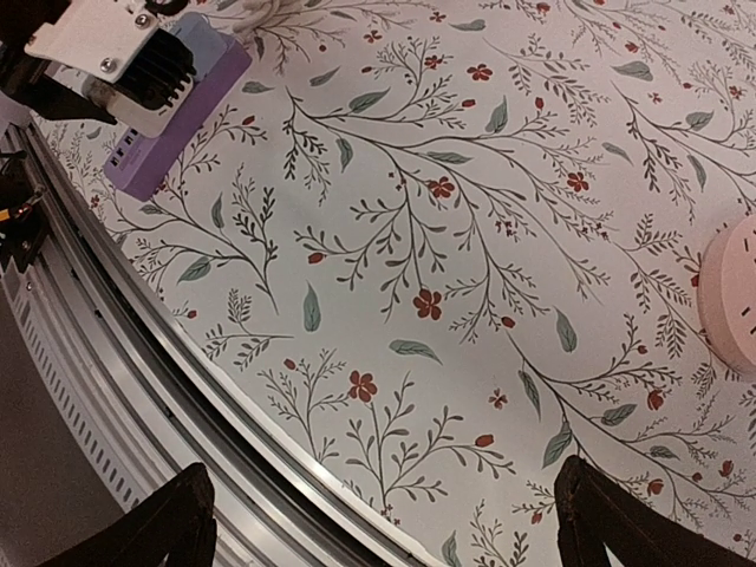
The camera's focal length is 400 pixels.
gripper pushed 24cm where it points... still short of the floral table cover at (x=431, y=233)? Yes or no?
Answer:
No.
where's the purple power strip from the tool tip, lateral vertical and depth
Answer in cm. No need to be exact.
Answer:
left by 19, up by 6, forward by 23
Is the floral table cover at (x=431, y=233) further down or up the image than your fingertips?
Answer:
Up.
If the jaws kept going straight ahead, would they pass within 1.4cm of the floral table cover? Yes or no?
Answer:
No.
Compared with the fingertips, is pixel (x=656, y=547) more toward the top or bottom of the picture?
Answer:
Bottom.
